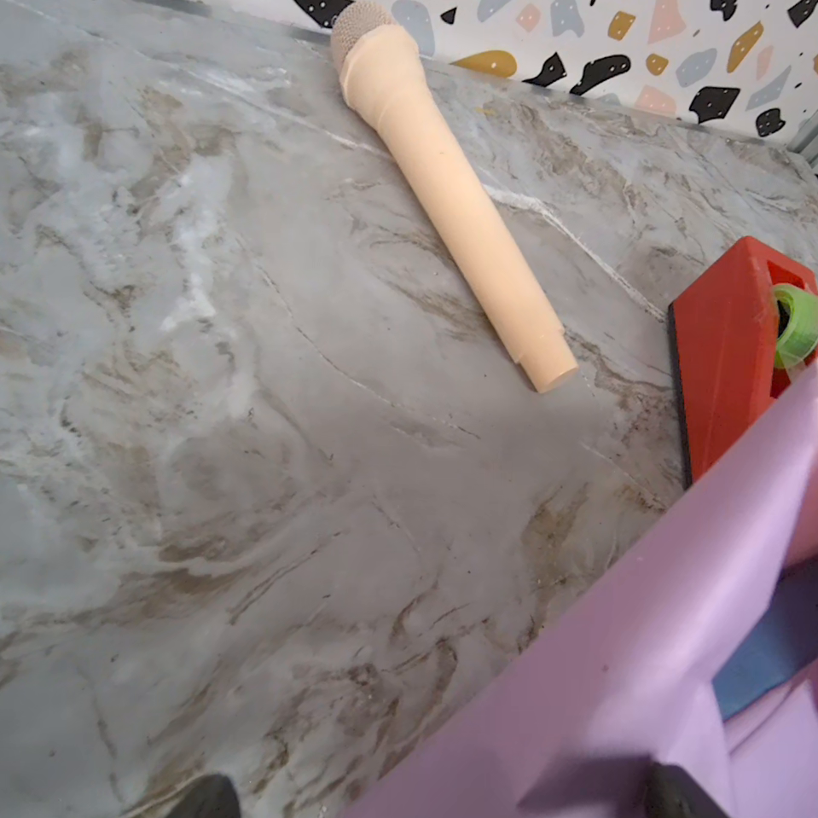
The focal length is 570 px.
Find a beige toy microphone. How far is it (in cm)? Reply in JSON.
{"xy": [374, 50], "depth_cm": 31.3}
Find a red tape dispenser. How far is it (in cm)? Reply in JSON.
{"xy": [750, 316], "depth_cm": 32.5}
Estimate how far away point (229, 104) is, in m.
0.312
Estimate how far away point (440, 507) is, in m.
0.263
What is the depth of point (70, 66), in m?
0.280
